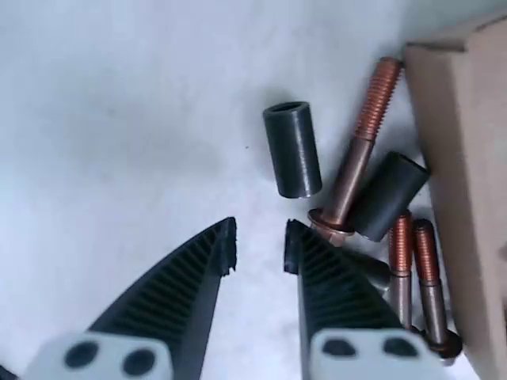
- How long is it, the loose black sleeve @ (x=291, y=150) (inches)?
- Estimated 1.5 in.
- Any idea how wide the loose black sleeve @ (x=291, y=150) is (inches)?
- Around 0.7 in, I'd say.
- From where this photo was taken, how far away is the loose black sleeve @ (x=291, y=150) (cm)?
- Roughly 13.5 cm from the viewpoint.
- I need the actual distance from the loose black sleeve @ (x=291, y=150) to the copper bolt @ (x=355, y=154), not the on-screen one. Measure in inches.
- That's roughly 1.1 in.
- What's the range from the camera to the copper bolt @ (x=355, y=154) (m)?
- 0.144 m.
